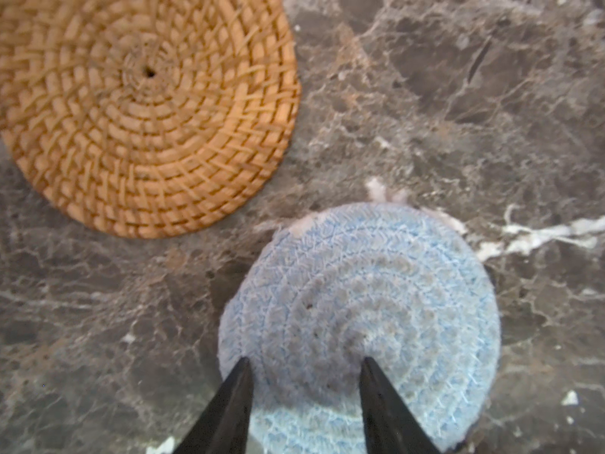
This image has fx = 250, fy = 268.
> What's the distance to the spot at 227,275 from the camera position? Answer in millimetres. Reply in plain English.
Approximately 100 millimetres.
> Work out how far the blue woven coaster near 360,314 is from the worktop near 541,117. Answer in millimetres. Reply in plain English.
The distance is about 100 millimetres.
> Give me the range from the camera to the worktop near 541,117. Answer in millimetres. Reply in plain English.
Maybe 98 millimetres.
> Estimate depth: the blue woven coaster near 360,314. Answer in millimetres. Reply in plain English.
96 millimetres.
